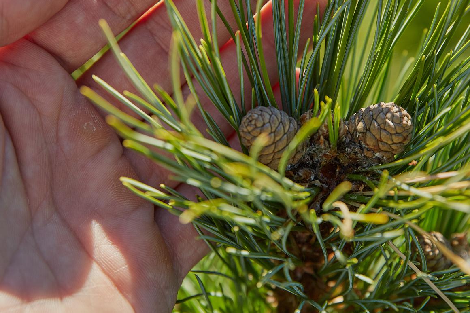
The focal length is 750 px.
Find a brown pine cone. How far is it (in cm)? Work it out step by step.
Pixel: (273, 132)
Opposite edges: (248, 111), (295, 162)
Apparent size = √((295 - 248)² + (162 - 111)²) = 69 px
Physical size ≈ 1.8 cm
Depth = focal length × physical size / apparent size = 750 × 1.8 / 69 = 19.6 cm
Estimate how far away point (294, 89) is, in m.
0.211
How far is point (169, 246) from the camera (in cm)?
24.6
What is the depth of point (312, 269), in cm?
22.2
